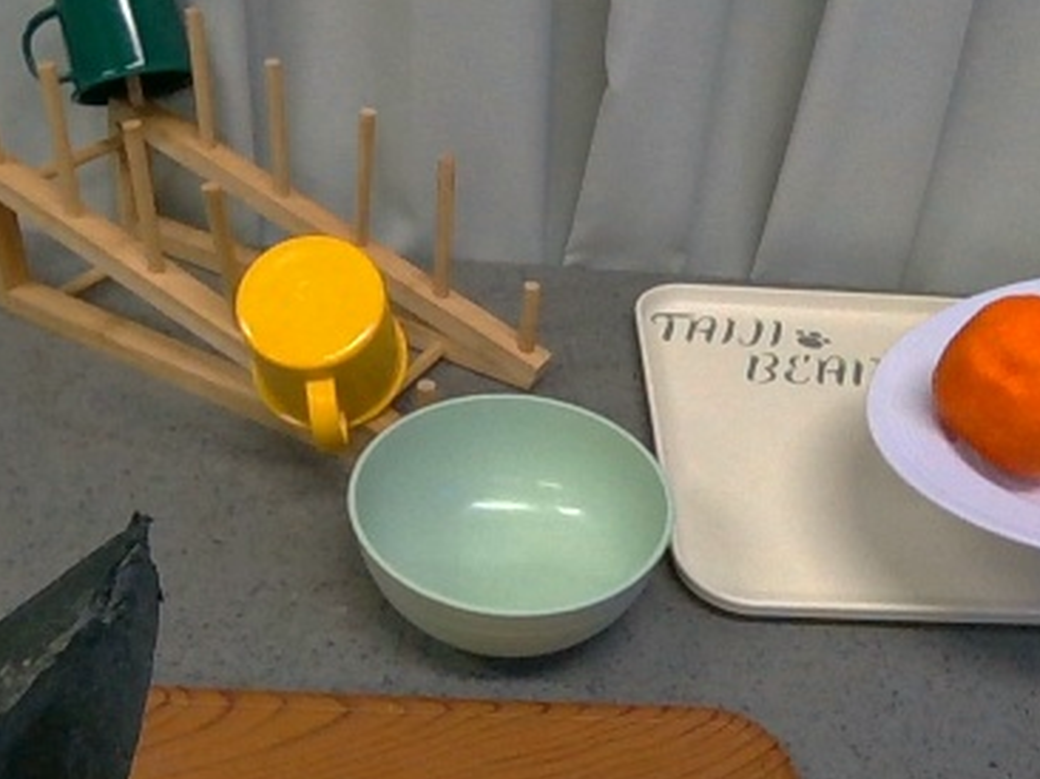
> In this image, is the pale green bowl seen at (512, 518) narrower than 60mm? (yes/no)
No.
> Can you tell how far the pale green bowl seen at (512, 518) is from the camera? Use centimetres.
53.0cm.
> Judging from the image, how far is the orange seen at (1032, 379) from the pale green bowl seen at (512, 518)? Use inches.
9.4in.
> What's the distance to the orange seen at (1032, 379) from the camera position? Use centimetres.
49.0cm.
